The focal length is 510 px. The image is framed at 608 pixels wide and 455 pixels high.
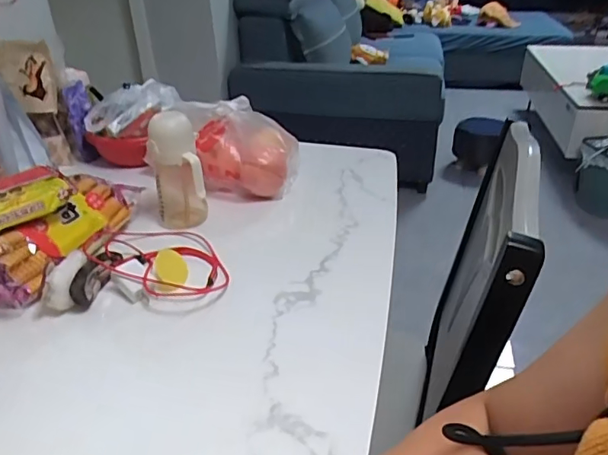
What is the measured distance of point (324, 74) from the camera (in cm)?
224.7

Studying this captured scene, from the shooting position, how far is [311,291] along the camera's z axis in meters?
0.648

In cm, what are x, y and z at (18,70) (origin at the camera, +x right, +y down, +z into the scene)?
(-52.0, -28.7, 93.3)

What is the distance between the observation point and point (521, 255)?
0.449 metres

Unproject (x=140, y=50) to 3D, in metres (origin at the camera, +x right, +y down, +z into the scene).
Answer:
(-0.828, -0.898, 2.597)

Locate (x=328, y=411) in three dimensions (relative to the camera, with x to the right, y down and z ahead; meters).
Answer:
(0.023, 0.176, 0.489)

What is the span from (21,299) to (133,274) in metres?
0.133

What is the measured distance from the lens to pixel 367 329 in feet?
1.943

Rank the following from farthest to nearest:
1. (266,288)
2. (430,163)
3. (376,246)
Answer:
(430,163)
(376,246)
(266,288)

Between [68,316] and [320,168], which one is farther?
[320,168]

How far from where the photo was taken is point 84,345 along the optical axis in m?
0.590

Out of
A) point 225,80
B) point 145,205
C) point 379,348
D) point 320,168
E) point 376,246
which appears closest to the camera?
point 379,348

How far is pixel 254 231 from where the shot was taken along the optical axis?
2.696 ft

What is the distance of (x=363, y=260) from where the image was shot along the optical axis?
71.0 cm

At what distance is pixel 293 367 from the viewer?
1.761 ft

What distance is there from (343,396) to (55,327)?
34.8 centimetres

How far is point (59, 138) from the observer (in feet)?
3.263

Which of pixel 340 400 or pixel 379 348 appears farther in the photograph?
pixel 379 348

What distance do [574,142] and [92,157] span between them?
6.719 ft

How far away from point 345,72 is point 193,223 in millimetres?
1566

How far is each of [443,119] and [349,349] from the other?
216.9 centimetres

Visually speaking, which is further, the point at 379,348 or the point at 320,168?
the point at 320,168

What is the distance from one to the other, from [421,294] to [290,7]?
1.448m
